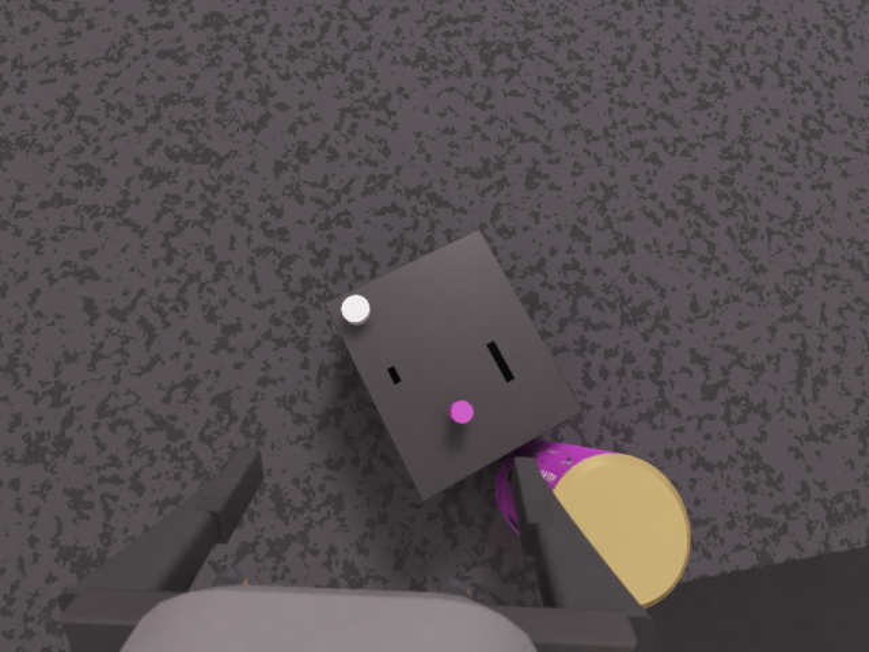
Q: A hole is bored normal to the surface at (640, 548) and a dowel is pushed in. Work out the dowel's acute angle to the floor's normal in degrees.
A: Approx. 0 degrees.
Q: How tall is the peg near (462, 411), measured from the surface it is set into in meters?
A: Approx. 0.017 m.
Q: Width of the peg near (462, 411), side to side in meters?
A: Approx. 0.011 m.
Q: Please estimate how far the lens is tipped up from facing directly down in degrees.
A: Approx. 12 degrees.
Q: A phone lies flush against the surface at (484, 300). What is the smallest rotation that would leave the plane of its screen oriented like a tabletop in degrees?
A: Approx. 0 degrees.
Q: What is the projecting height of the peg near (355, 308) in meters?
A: Approx. 0.008 m.
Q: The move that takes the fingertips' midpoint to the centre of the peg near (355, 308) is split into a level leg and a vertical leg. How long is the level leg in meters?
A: Approx. 0.074 m.
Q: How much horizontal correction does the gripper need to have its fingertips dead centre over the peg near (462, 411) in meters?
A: Approx. 0.036 m.
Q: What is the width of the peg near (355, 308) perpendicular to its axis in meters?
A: Approx. 0.015 m.
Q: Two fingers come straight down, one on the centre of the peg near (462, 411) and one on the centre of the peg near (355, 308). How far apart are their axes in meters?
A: Approx. 0.078 m.
